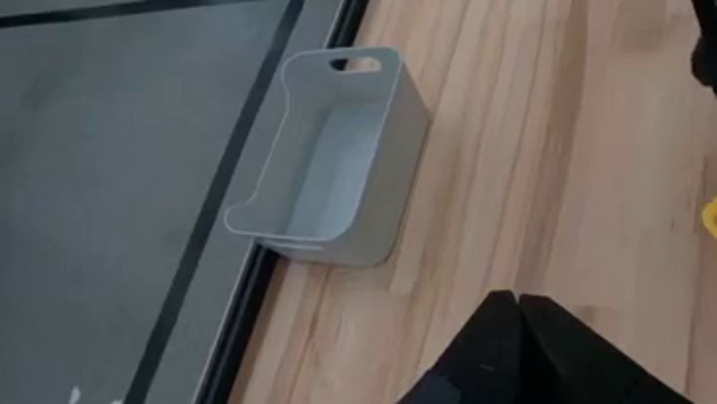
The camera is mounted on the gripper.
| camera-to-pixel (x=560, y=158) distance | 539 millimeters. |
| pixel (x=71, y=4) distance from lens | 3152 millimeters. |
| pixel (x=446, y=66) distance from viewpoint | 654 millimeters. |
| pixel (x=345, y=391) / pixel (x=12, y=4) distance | 3499 millimeters. |
